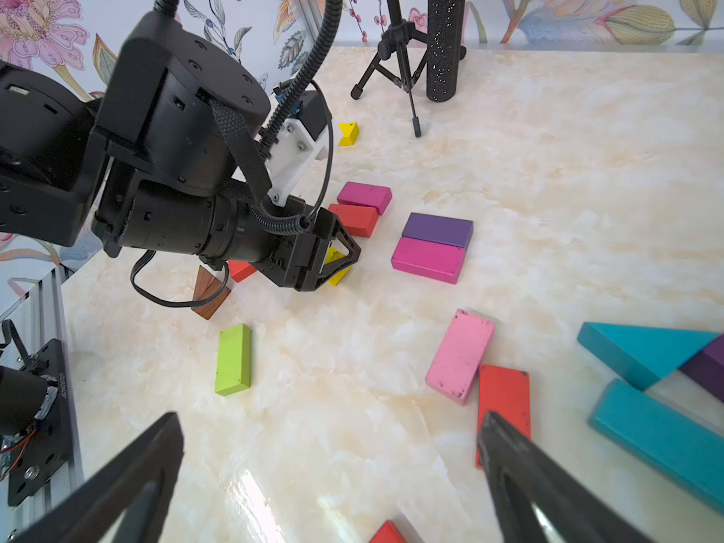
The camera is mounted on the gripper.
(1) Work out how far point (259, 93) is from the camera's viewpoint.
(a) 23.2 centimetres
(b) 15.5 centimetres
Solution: b
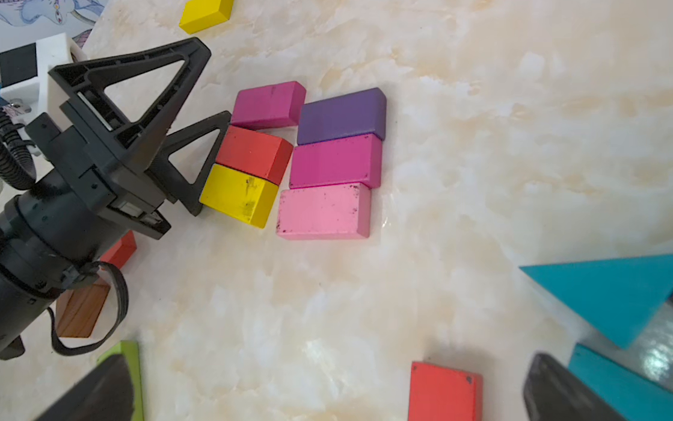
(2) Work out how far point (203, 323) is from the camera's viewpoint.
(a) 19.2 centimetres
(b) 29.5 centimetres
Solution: b
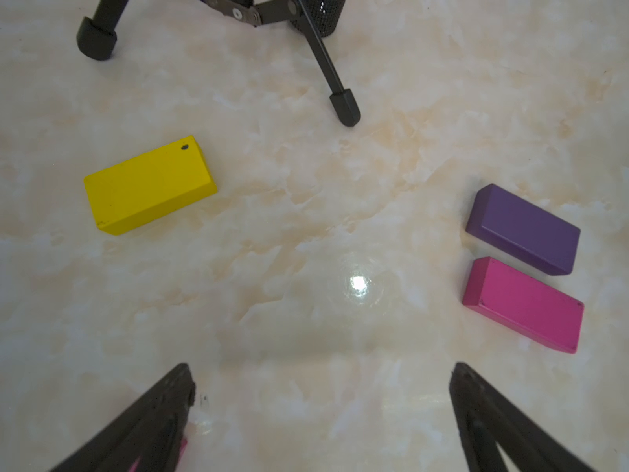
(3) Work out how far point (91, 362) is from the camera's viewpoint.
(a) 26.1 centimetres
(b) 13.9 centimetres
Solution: b
